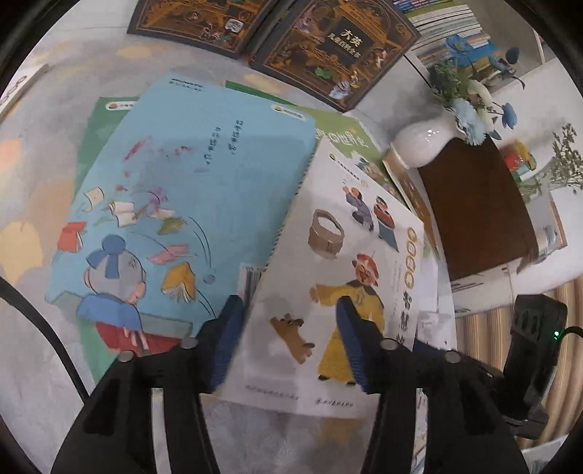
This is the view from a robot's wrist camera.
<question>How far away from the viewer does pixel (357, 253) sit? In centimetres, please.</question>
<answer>17.7</answer>
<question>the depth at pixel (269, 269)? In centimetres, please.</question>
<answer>13.8</answer>
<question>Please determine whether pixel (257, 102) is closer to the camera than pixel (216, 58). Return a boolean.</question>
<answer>True</answer>
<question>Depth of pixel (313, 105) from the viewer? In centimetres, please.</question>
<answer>29.7</answer>
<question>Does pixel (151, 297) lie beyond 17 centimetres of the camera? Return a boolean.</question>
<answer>False</answer>
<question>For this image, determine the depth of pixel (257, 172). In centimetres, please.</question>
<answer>15.9</answer>
